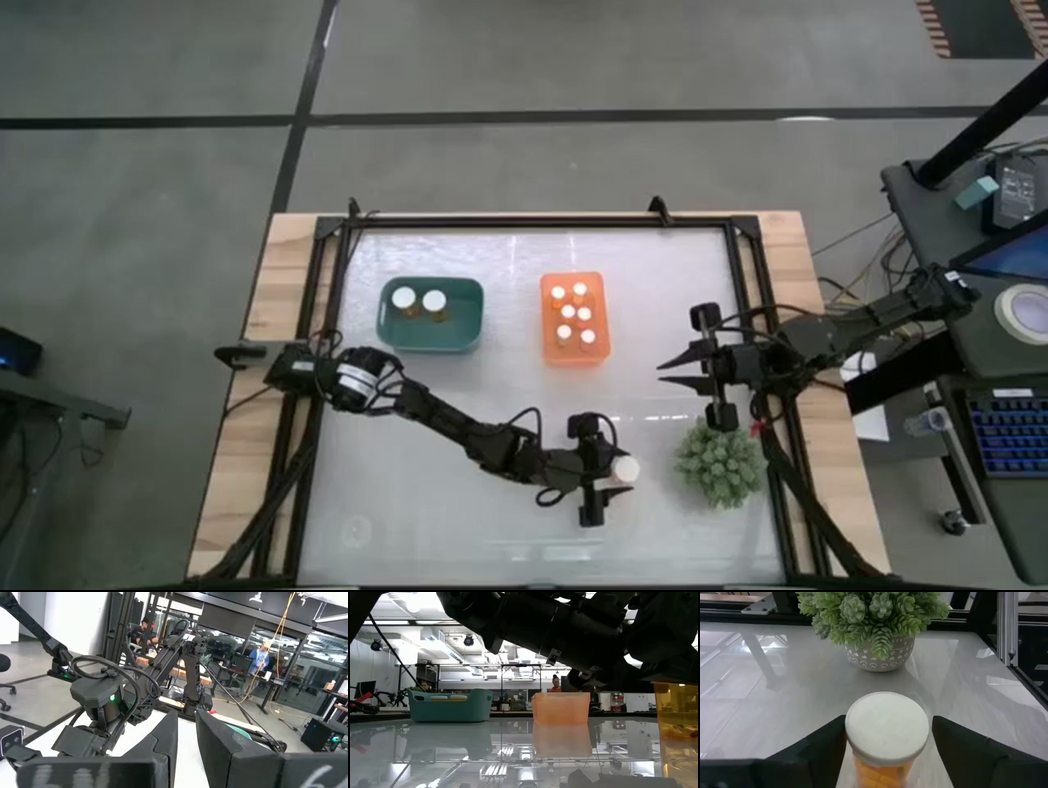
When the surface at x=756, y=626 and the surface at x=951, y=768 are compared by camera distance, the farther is the surface at x=756, y=626.
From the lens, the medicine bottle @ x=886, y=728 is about 89 millimetres away.
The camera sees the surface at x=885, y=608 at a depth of 146 millimetres.
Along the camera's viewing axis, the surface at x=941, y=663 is 252 millimetres out.
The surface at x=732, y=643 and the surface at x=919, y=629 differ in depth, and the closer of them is the surface at x=919, y=629.
